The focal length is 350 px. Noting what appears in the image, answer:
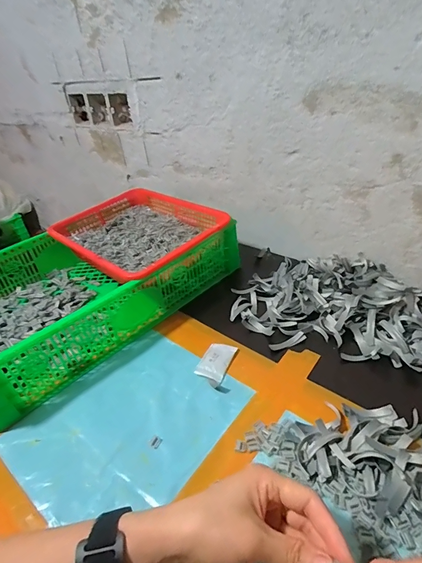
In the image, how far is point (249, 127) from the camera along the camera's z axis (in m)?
0.62

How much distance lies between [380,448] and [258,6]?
0.60 meters

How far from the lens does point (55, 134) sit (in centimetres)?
102.5

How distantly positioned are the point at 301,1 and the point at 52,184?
1013 millimetres

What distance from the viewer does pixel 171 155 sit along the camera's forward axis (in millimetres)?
765

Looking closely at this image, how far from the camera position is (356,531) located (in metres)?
0.30

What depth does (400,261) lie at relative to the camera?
1.838 feet

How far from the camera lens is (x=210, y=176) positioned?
29.05 inches

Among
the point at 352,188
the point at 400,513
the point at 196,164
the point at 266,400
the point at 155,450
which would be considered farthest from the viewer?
the point at 196,164

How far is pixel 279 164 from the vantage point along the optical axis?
0.61 meters

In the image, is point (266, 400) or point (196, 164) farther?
point (196, 164)

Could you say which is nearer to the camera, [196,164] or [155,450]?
[155,450]

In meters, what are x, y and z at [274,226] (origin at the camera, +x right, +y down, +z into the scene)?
(0.129, -0.110, 0.699)

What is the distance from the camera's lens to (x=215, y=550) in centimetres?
24.0

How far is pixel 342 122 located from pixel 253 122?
0.16m

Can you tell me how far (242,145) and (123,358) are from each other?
0.43 metres

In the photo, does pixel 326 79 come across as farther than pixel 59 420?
Yes

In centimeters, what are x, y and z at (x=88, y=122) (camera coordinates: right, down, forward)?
(-34.5, -44.5, 96.9)

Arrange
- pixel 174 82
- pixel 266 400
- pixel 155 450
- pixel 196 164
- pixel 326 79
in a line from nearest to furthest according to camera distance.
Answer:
pixel 155 450 → pixel 266 400 → pixel 326 79 → pixel 174 82 → pixel 196 164

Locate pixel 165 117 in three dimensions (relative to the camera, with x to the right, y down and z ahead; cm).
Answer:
(-9.2, -33.4, 70.3)

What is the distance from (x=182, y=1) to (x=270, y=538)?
0.74m

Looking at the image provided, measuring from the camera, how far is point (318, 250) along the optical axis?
64.9cm

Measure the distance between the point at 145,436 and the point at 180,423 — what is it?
0.139ft
